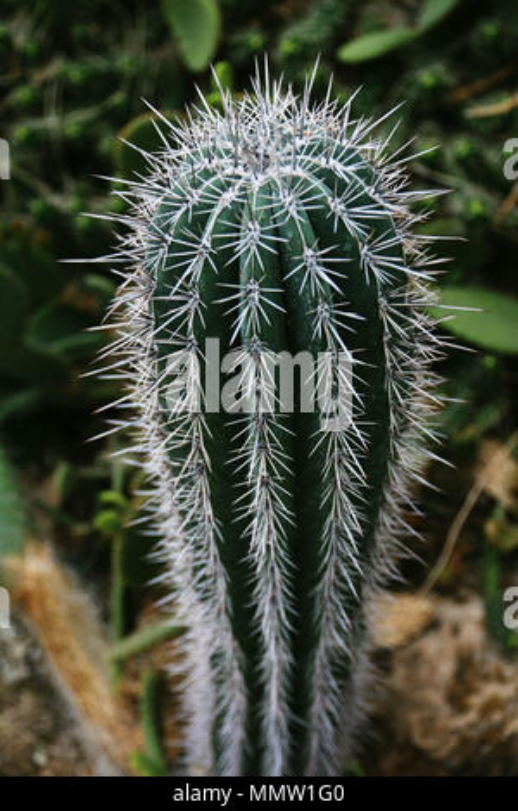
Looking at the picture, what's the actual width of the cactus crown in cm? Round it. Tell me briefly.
Just about 18 cm.

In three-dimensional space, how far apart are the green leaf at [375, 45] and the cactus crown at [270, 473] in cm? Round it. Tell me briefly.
About 49 cm, straight-line.

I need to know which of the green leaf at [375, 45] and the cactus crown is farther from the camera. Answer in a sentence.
The more distant is the green leaf.

